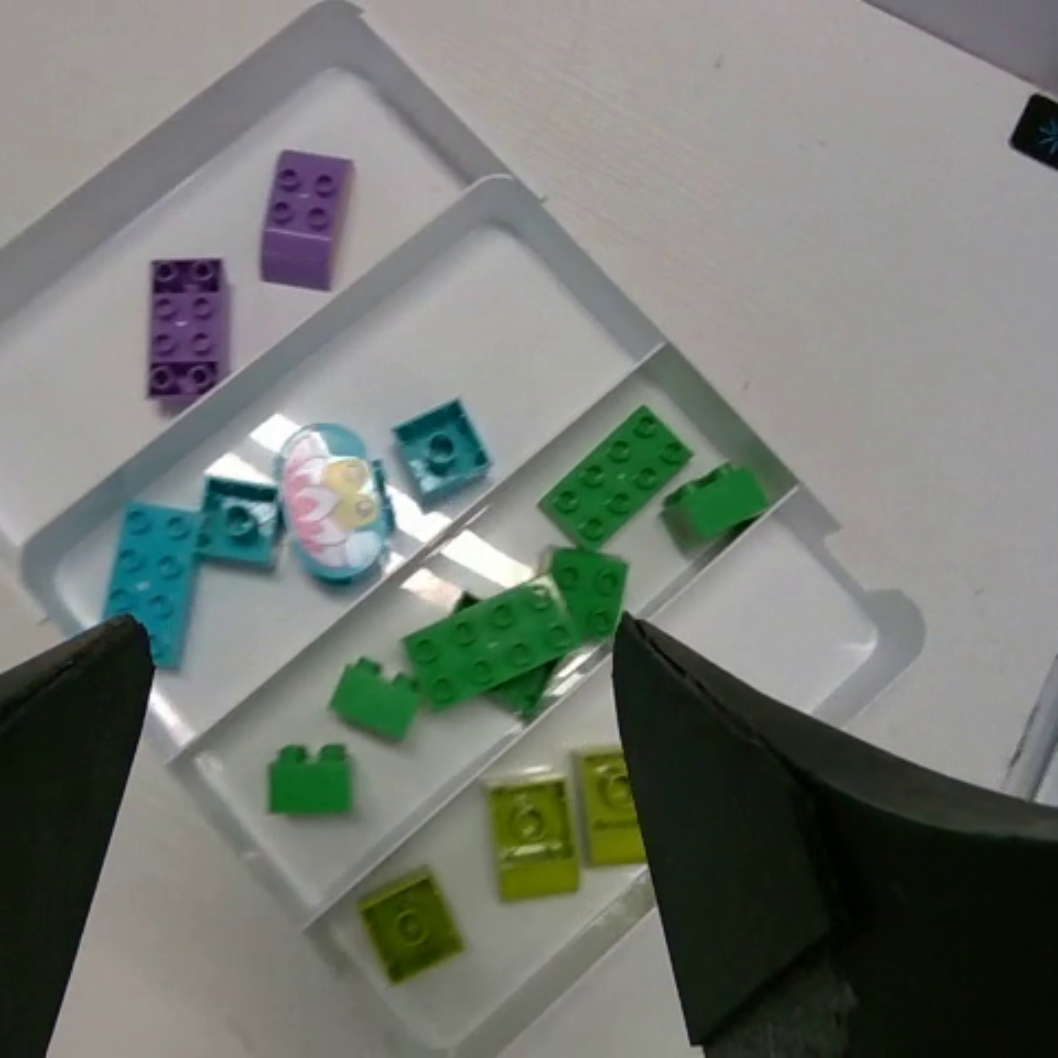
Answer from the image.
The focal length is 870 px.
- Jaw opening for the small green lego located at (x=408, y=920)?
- 3.1 centimeters
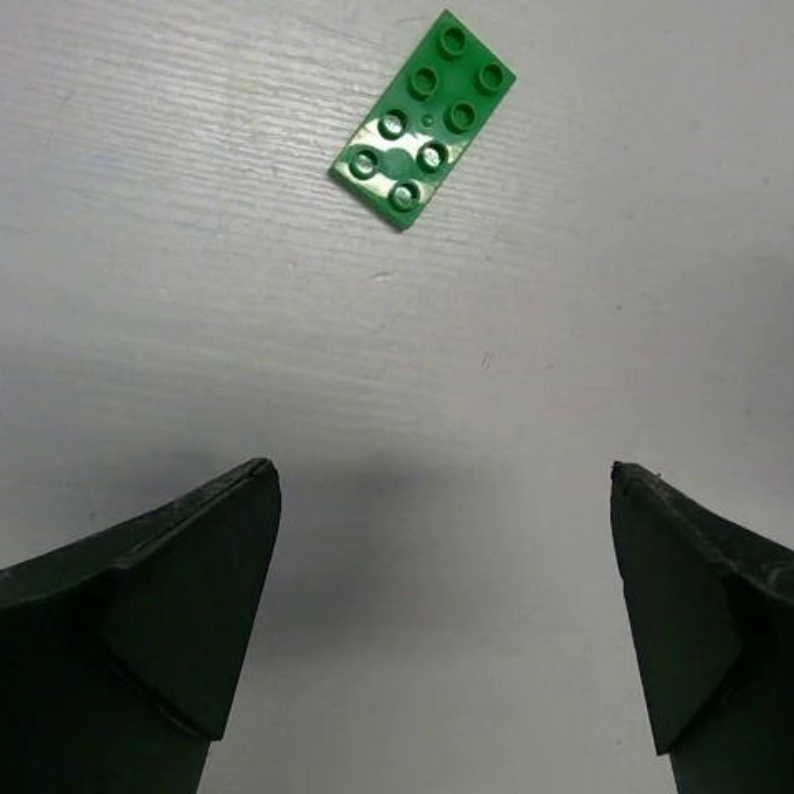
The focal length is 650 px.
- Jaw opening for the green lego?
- 3.1 centimeters
